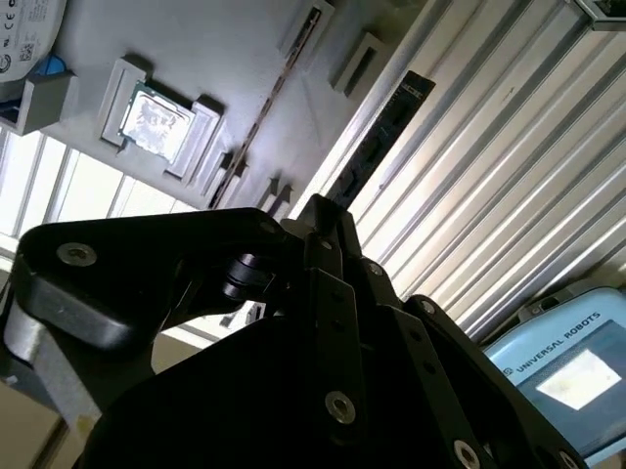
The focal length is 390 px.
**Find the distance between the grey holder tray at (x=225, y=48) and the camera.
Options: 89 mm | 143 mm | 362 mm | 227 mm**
227 mm

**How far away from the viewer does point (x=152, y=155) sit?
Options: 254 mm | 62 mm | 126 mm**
254 mm

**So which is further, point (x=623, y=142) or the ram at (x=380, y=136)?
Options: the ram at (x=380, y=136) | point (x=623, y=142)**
point (x=623, y=142)

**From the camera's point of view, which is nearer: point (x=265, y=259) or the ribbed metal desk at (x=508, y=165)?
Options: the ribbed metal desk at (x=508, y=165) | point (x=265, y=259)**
point (x=265, y=259)

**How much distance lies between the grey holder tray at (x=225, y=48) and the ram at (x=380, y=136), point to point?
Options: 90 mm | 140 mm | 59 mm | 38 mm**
140 mm

